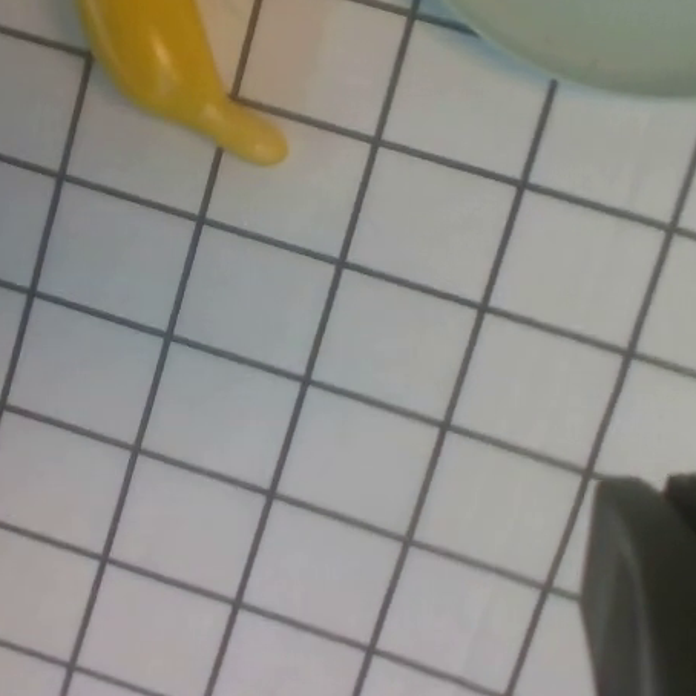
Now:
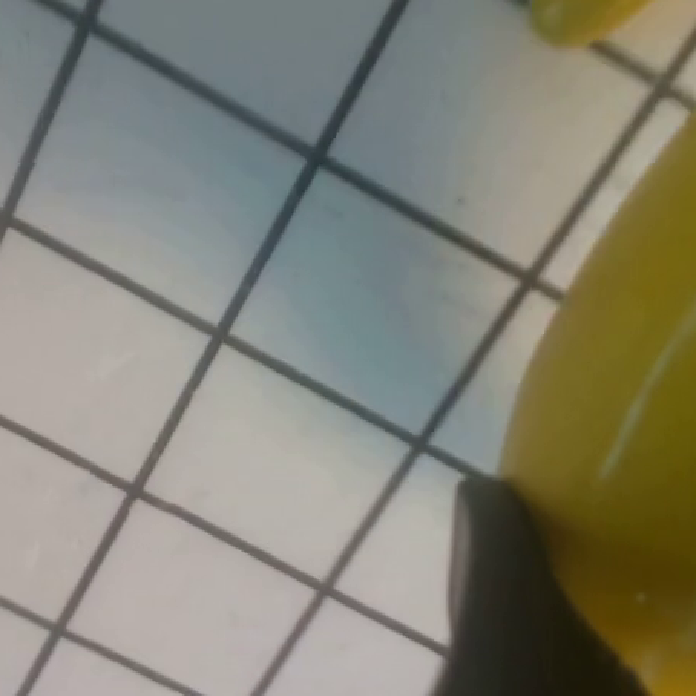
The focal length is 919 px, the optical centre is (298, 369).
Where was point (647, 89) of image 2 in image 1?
out of view
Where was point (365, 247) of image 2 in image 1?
out of view
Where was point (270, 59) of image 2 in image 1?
out of view
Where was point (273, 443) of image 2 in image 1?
out of view
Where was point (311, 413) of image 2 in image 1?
out of view
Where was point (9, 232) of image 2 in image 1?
out of view
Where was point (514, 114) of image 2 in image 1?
out of view
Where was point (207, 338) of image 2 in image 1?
out of view
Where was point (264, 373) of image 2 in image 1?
out of view
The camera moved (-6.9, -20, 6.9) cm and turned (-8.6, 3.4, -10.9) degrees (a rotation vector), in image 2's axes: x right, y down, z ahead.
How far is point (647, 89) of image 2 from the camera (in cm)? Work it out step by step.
In image 1: out of view, so can't triangulate
Depth ≈ 17.6 cm
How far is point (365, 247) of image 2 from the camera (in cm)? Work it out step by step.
In image 1: out of view, so can't triangulate
Depth ≈ 18.7 cm
